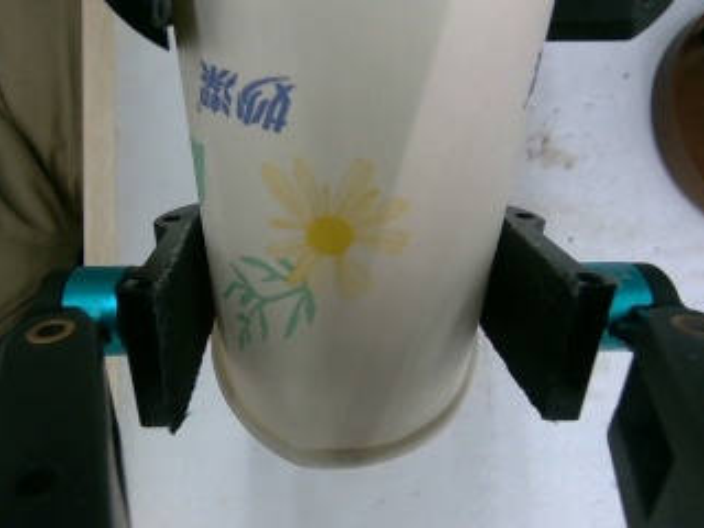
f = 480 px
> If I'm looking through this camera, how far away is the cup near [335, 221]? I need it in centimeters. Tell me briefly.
The depth of the cup near [335, 221] is 7.6 centimeters.
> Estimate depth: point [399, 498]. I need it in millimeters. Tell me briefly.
From where the picture was taken, point [399, 498] is about 185 millimeters away.
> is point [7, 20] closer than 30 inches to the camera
yes
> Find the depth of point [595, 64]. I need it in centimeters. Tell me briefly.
Seen from the camera, point [595, 64] lies at a depth of 21.4 centimeters.
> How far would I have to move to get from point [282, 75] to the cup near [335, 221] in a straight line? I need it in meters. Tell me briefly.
The vector from point [282, 75] to the cup near [335, 221] has a length of 0.023 meters.
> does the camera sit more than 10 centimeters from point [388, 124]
no
